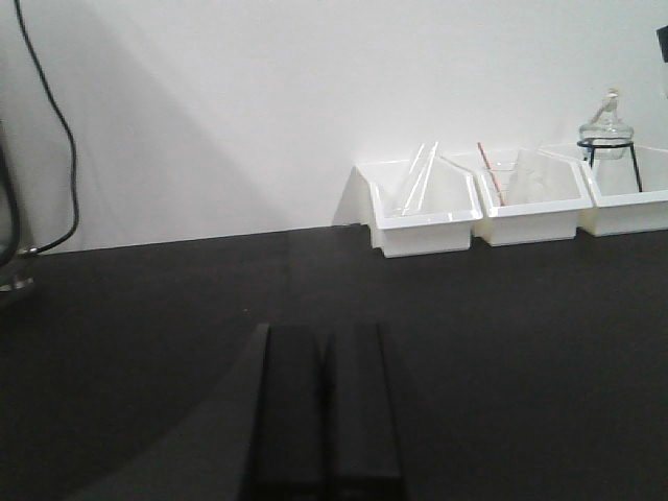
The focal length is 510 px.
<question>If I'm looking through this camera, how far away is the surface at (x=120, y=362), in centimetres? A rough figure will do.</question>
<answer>That's 54 cm.</answer>
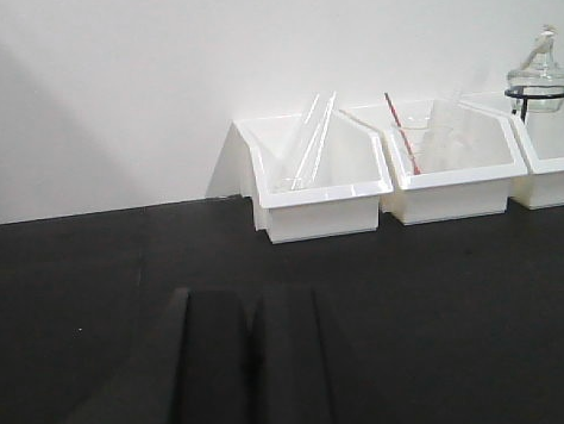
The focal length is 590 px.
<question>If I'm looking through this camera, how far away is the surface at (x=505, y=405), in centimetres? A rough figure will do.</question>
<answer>That's 41 cm.</answer>
